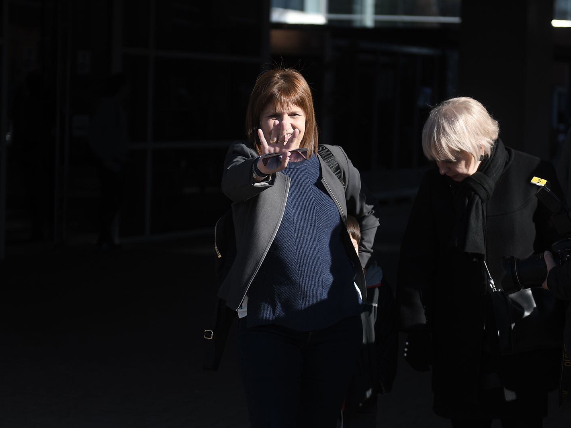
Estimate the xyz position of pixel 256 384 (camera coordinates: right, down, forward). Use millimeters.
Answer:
(-94, 559, 6242)

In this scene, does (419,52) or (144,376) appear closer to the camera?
(144,376)

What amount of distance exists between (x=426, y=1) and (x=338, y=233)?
212ft

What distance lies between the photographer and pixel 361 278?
6.59 meters

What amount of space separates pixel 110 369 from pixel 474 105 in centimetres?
542

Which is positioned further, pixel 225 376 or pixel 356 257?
pixel 225 376

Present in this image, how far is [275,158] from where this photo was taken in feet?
19.3

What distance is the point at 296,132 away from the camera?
6.33 meters

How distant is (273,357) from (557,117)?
183ft

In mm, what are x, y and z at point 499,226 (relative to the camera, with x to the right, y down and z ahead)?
(792, 47, 7053)

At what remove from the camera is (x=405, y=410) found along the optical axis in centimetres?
1043

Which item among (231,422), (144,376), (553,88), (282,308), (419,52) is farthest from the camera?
(553,88)

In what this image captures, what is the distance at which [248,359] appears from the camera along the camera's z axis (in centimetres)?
627

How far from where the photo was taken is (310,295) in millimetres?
6208

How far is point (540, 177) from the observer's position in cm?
708

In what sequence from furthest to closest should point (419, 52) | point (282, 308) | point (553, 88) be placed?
point (553, 88) → point (419, 52) → point (282, 308)

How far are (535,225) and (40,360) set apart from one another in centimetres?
574

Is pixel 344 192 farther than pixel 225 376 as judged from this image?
No

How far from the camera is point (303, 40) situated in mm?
32284

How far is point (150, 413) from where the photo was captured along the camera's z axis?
10151 mm

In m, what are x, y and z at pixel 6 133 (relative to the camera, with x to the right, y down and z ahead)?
(-2.88, -0.84, 19.62)

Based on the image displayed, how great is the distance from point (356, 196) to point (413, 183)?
3204cm

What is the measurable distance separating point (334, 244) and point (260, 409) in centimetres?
62
